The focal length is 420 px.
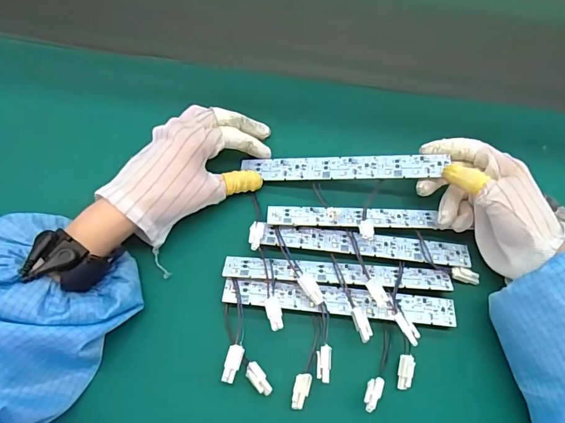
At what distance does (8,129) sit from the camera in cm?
42.9

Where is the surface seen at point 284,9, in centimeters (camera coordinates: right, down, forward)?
(0.3, -26.9, 56.6)

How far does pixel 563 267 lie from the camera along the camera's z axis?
28.7 cm

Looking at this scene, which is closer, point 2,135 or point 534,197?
point 534,197

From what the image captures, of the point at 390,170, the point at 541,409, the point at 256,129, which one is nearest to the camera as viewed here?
the point at 541,409

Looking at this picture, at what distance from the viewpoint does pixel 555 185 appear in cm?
81.8

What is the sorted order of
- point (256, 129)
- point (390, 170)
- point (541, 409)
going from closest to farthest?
point (541, 409) → point (390, 170) → point (256, 129)

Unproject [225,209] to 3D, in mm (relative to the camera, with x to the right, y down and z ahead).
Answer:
(-52, -1, 395)

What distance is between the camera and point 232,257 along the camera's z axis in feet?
1.213

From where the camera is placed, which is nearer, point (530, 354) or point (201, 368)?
point (530, 354)

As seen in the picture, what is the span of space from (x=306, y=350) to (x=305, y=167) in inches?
6.41

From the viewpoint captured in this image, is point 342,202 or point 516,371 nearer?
point 516,371

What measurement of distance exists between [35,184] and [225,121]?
0.748ft

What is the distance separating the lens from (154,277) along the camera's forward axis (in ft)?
1.199

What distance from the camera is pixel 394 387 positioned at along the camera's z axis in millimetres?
333

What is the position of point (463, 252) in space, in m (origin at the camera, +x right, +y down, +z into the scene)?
(0.162, 0.036, 0.369)

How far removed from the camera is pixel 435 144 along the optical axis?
376 mm

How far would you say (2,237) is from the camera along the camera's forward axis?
13.51 inches

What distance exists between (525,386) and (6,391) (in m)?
0.370

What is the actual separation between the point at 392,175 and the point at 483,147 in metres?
0.082

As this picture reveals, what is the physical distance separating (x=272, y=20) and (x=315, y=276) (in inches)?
14.78

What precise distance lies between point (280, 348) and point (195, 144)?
182mm

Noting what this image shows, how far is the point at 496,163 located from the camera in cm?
35.0
